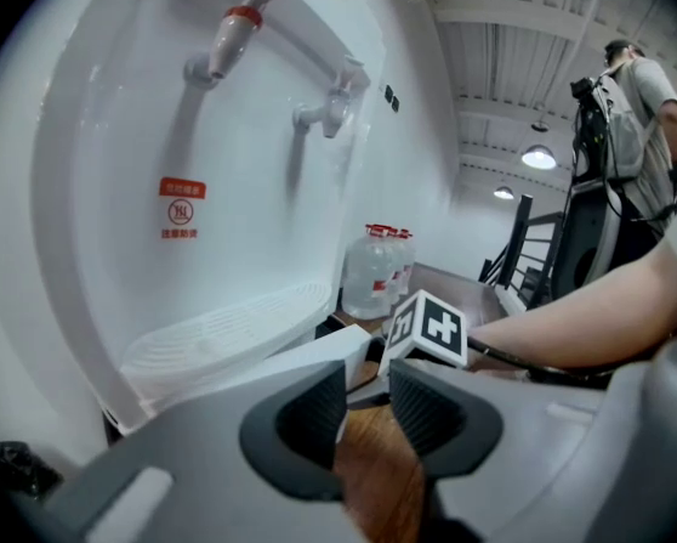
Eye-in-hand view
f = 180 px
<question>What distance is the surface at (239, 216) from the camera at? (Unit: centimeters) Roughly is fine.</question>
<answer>15</answer>
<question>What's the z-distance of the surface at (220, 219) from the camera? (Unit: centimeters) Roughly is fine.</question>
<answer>13</answer>
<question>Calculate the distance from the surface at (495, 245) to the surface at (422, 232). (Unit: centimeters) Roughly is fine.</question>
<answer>260</answer>
